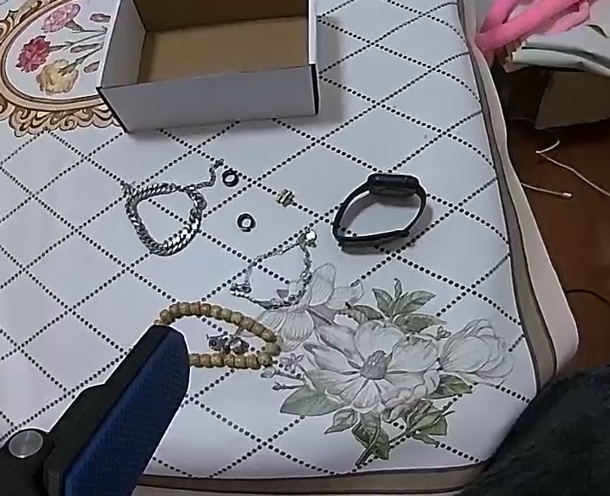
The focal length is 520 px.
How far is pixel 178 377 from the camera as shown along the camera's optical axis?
113 mm

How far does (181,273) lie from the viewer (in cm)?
40.7

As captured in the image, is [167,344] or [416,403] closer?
[167,344]

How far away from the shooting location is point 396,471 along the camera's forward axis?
356mm

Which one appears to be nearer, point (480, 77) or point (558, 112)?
point (480, 77)

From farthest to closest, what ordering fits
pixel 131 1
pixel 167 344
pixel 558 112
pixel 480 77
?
1. pixel 558 112
2. pixel 480 77
3. pixel 131 1
4. pixel 167 344

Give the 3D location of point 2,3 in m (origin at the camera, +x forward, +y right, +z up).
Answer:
(0.522, -0.393, 0.277)

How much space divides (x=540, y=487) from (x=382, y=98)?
333 mm

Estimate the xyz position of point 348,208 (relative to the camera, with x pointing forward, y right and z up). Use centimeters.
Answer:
(41.1, 3.4, 3.1)

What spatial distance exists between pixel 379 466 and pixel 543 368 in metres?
0.147

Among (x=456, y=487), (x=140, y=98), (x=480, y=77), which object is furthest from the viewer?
(x=480, y=77)

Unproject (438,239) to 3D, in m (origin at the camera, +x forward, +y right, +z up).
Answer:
(0.397, 0.103, 0.006)

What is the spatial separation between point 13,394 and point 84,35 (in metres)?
0.358

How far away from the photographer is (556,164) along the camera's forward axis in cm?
86.3

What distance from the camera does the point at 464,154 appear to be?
415 millimetres

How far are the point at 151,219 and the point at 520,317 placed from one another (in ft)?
1.011

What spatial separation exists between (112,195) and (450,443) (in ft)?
1.100

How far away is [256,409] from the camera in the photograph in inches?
14.65

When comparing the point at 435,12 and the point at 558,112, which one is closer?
the point at 435,12

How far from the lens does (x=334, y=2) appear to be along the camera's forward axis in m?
0.476

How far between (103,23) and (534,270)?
49.2 cm

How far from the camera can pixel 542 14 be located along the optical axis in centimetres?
73.3

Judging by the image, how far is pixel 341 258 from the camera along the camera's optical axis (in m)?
0.400
